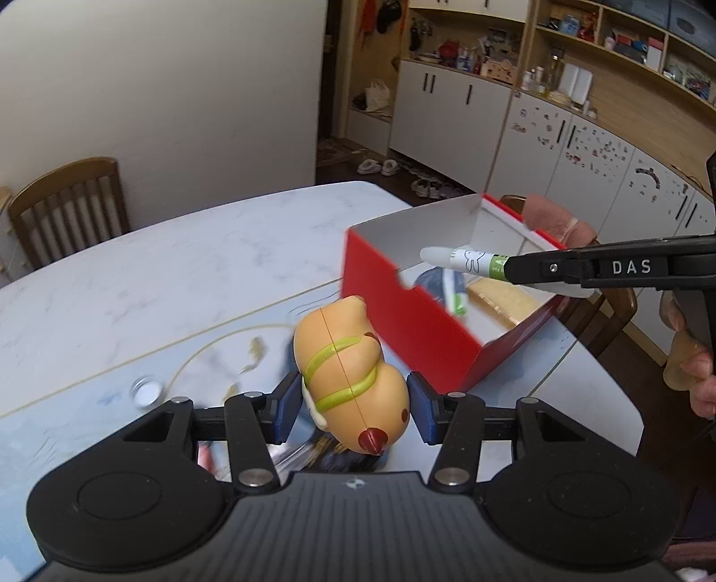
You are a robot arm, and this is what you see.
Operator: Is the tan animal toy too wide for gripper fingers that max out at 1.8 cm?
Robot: Yes
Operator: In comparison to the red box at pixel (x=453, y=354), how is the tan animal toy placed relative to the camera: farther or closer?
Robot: closer
